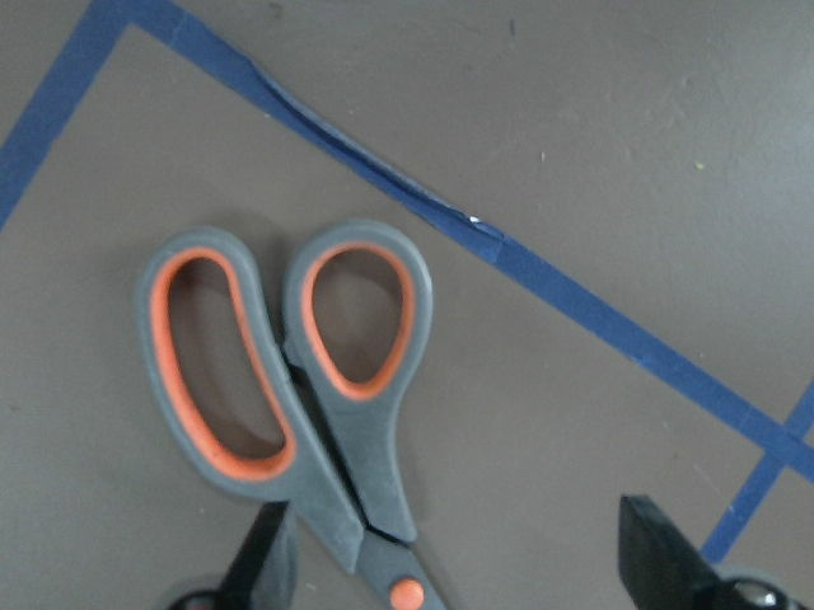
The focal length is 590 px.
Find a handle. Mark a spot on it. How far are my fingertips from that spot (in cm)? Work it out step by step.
Where the fingertips would meet: at (453, 518), depth: about 16.0 cm
Handle: at (298, 475), depth: about 16.2 cm
Ahead = object depth - fingertip depth = 16.2 - 16.0 = 0.2 cm
Right of the fingertips: about -4.3 cm
Down from the fingertips: about -1.1 cm
Total distance = sqrt(ahead^2 + right^2 + down^2) = sqrt(0.2^2 + (-4.3)^2 + (-1.1)^2) = 4.4 cm
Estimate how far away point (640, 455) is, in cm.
18.8
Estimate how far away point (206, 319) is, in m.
0.161
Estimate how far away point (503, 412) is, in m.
0.178
